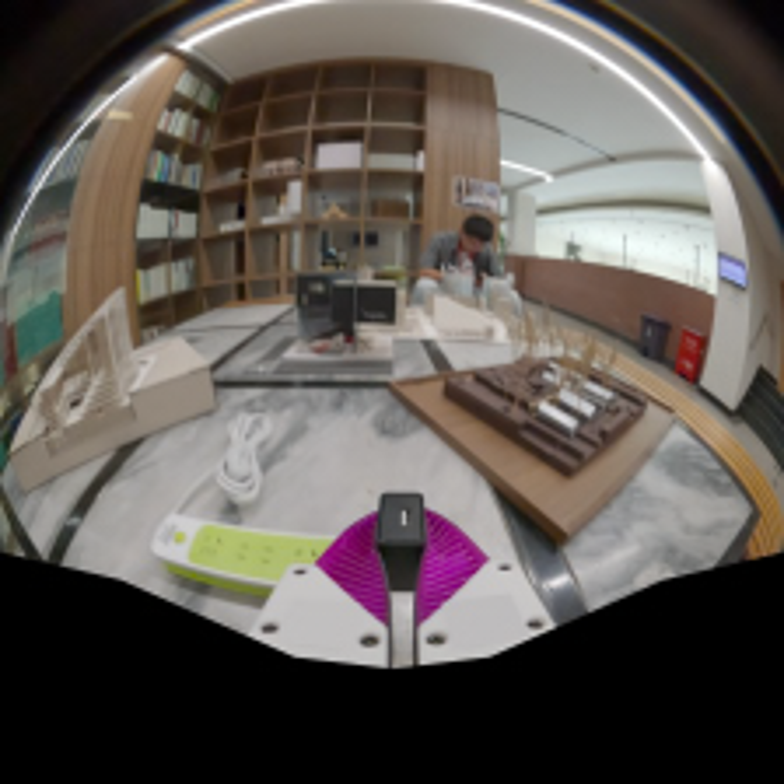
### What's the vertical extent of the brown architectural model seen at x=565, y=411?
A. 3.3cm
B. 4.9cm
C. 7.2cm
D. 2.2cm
B

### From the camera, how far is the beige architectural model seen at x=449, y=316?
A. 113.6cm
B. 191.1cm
A

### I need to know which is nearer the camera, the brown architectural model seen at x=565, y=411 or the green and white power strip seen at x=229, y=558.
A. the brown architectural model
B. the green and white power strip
B

